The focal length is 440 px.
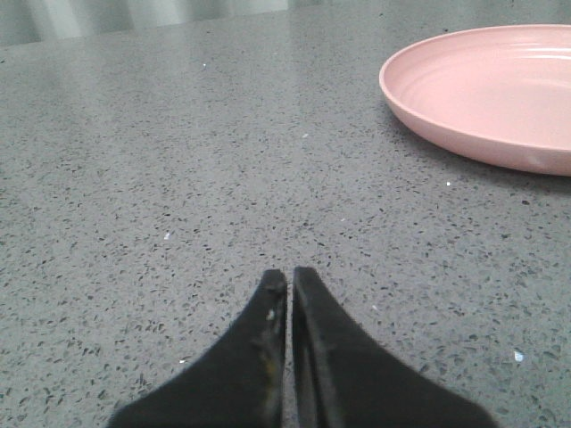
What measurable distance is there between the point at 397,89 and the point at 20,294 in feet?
0.846

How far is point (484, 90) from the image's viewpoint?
31.7 cm

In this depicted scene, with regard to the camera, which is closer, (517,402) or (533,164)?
(517,402)

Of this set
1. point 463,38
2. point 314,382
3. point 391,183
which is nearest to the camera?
point 314,382

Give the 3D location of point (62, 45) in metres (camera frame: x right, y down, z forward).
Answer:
(-0.296, -0.200, 0.587)

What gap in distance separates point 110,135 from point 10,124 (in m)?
0.105

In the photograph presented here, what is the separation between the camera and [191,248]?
21.1 cm

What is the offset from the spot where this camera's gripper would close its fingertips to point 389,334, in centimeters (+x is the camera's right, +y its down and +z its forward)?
(3.8, 1.7, 4.4)

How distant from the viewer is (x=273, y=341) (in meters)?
0.077

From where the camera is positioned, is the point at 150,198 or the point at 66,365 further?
the point at 150,198

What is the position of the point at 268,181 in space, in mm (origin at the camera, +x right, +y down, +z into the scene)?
(-10, -9, 254)

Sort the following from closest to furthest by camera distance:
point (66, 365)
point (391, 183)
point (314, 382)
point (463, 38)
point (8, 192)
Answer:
1. point (314, 382)
2. point (66, 365)
3. point (391, 183)
4. point (8, 192)
5. point (463, 38)

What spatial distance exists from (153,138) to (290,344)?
0.688 ft

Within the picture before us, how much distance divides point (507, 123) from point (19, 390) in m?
0.285

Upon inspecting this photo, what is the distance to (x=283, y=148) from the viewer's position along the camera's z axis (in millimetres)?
285

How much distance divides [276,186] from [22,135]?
225mm

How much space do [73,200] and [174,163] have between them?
2.45 inches

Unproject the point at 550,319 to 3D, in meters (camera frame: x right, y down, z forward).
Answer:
(0.095, 0.044, 0.159)

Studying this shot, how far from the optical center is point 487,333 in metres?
0.157

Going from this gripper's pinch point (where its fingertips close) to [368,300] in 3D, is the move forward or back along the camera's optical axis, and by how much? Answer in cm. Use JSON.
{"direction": "forward", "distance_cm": 5.9}

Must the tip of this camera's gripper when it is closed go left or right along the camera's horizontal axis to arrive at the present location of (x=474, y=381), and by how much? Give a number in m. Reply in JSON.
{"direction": "right", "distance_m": 0.061}

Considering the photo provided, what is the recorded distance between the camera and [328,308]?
0.090 m

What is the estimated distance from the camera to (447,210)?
0.215m

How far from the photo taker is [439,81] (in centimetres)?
33.3

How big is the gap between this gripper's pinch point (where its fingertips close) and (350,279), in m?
0.074

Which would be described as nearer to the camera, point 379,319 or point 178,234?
point 379,319

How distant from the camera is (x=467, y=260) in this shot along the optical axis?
18.7 cm
